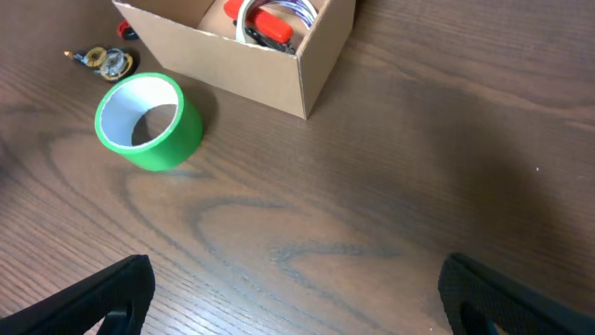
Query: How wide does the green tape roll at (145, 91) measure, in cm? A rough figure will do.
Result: About 8 centimetres across.
